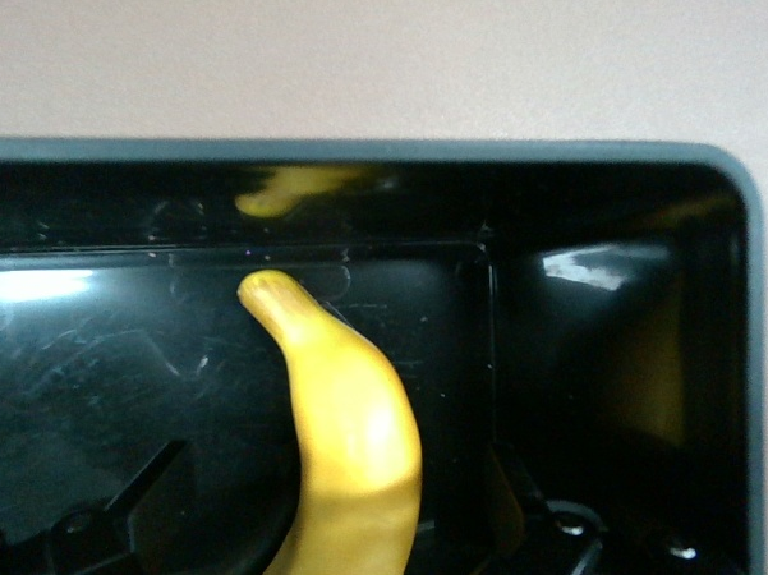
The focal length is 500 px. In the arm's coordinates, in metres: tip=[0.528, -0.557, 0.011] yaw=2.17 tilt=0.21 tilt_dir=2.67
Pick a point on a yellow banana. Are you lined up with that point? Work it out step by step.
Yellow banana: pixel (349, 423)
Going straight down, the gripper lands at: (340, 473)
Offset right in the picture ≈ 0.001 m
Offset up in the picture ≈ 0.024 m
Picture right, in the arm's axes = (cos(yaw), sin(yaw)) = (cos(2.17), sin(2.17)) = (-0.564, 0.826)
Picture up, in the arm's axes = (-sin(yaw), cos(yaw)) = (-0.826, -0.564)
Move = offset right × picture right + offset up × picture up = 0.001 × (-0.564, 0.826) + 0.024 × (-0.826, -0.564) = (-0.020, -0.013) m
New position = tip + move = (0.528, -0.557) + (-0.020, -0.013) = (0.508, -0.570) m
Length of the move = √((-0.020)² + (-0.013)²) = 0.024 m
Lined up (within 0.02 m)? 0.024 ≥ 0.02, so no
